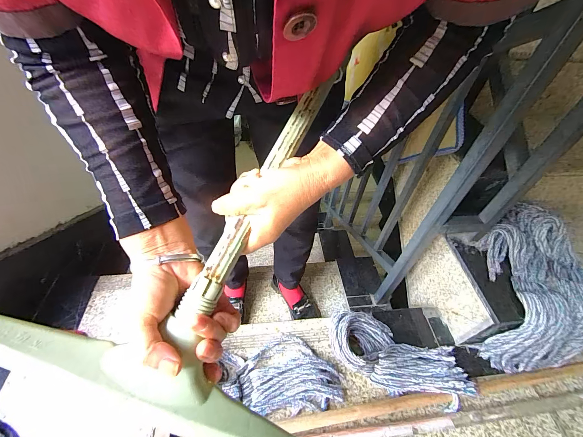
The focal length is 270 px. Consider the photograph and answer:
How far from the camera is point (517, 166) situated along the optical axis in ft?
1.772

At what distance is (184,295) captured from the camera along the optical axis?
0.247 m

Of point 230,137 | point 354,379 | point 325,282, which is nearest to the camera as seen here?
point 230,137

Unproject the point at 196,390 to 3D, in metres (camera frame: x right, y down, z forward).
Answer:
(-0.082, 0.149, 0.227)

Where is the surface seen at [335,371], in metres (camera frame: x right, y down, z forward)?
(0.102, 0.351, 0.606)

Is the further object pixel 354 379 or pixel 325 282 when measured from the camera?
pixel 325 282

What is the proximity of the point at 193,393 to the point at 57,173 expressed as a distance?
103.5 centimetres

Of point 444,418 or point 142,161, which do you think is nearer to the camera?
point 142,161

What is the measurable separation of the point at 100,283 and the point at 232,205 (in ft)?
2.831

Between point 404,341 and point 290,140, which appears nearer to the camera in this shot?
point 290,140

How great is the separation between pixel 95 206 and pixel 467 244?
128.1cm

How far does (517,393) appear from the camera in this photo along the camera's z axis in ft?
1.996

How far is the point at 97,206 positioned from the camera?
3.532ft

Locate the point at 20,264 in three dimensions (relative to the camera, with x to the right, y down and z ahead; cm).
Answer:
(-81.3, 13.8, 78.9)

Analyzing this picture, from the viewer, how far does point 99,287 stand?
2.819 feet

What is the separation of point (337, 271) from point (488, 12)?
856 mm

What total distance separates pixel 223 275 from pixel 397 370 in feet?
1.777

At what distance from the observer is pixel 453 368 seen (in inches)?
24.11

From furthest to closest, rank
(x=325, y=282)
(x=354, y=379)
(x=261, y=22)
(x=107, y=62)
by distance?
(x=325, y=282), (x=354, y=379), (x=107, y=62), (x=261, y=22)

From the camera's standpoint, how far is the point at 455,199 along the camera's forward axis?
53.6 centimetres

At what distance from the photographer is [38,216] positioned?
0.824 m

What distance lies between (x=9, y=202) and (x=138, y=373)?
2.837 ft

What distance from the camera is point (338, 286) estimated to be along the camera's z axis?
3.084 ft
